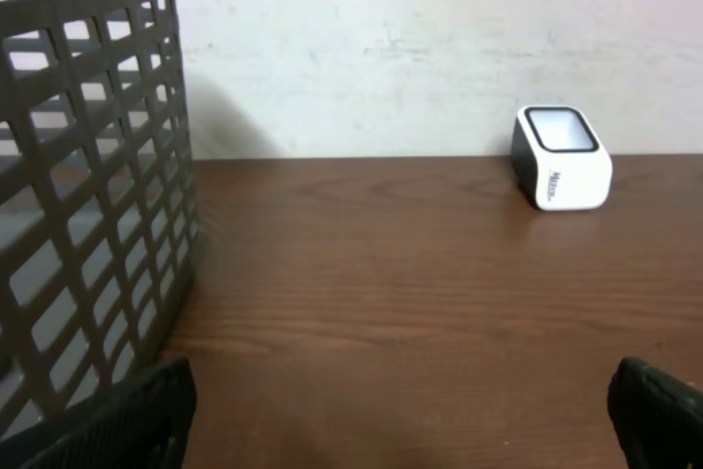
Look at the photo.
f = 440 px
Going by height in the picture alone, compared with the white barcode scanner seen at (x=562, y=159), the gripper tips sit lower.
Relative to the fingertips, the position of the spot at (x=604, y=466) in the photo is lower.
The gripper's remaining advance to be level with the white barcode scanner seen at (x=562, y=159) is 384 mm.
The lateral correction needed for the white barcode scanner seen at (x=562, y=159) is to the right.
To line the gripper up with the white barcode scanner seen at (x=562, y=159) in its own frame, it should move 175 mm right and 69 mm down.
